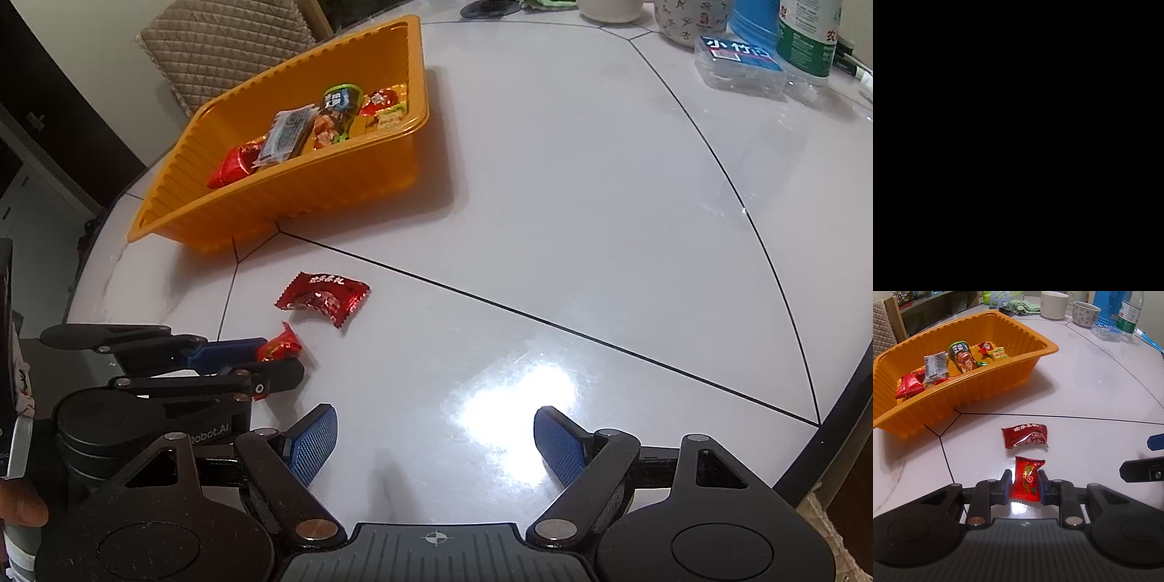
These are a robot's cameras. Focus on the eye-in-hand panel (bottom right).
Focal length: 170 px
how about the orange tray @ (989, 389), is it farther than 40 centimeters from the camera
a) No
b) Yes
a

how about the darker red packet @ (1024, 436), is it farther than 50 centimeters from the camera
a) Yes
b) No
b

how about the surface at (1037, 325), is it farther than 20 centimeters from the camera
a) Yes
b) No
a

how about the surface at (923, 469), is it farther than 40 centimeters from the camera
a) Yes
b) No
b

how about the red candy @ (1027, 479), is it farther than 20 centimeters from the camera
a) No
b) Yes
a

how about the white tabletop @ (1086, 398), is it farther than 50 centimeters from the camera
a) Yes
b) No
b

